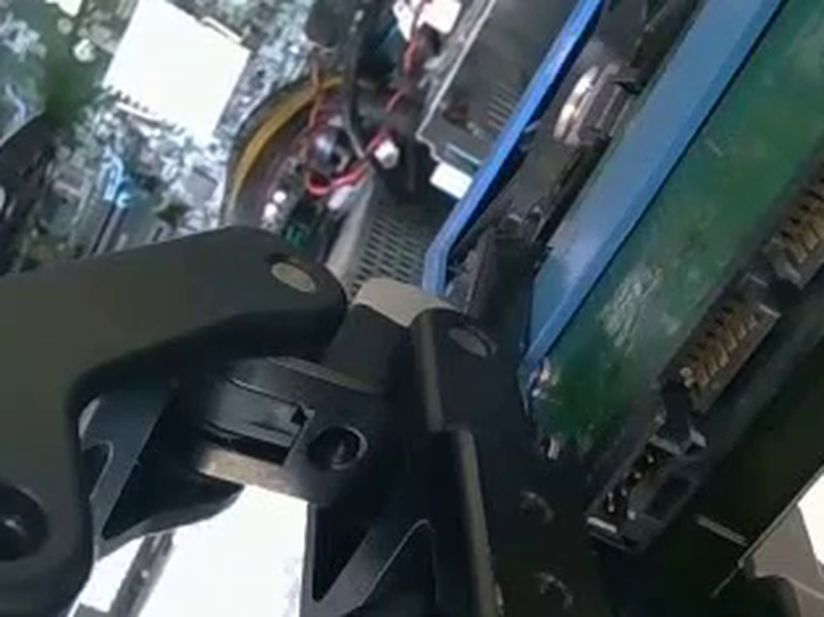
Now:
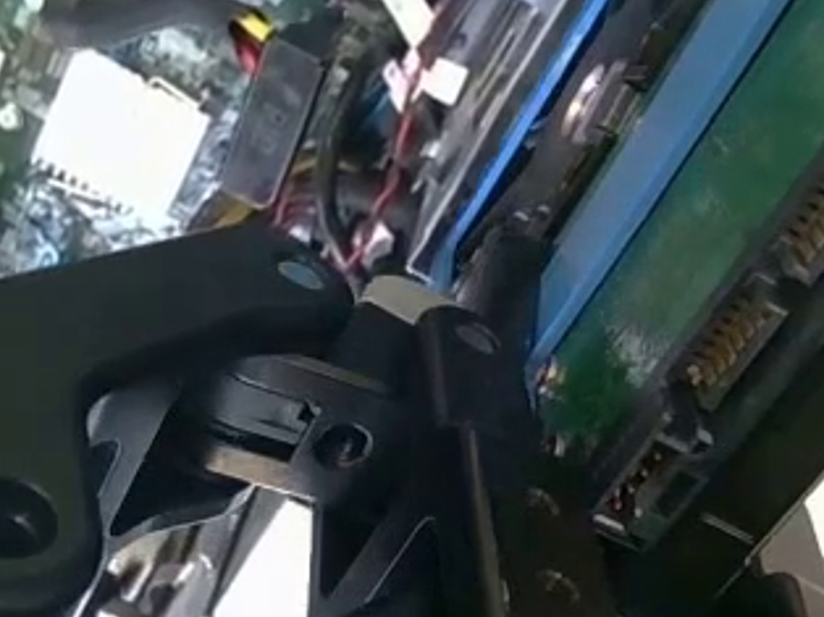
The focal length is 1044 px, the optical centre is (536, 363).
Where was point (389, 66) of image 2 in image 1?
[398, 4]
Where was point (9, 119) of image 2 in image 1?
[84, 53]
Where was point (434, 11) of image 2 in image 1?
out of view
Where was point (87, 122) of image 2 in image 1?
[148, 56]
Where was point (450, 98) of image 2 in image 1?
[446, 27]
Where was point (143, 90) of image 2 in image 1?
[195, 28]
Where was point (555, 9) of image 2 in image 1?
out of view
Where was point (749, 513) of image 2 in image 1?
on the gripper
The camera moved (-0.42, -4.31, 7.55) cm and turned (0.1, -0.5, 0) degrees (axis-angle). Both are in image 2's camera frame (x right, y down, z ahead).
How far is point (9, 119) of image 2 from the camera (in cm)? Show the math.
In image 1: (84, 53)
Lens distortion: small
Corrected for the turn = (84, 53) rotated by (-0.1, 0.5, 0) degrees = (95, 56)
Disparity in x = 95 - 9 = 86 px
Pixels from centre = 95 - 536 = -441 px
Depth = (focal length * move right - pixels from centre * move ahead) / disparity = (1044 * (-0.42) - (-441) * 7.55) / 86 = (-438.48 - (-3329.55)) / 86 = 2891.07 / 86 = 33.6 cm
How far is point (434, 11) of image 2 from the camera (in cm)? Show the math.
In image 1: out of view, so can't triangulate
Depth ~ 26.3 cm
